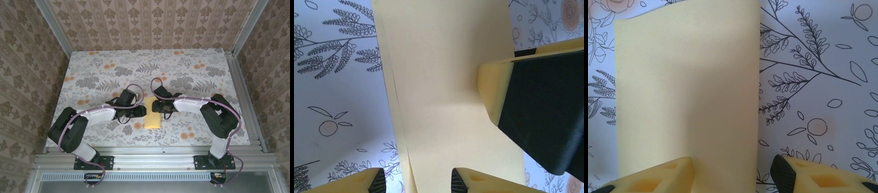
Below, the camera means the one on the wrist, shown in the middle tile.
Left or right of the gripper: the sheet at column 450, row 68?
right

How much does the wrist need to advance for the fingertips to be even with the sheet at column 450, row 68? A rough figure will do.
7 centimetres

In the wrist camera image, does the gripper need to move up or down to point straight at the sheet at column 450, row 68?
up

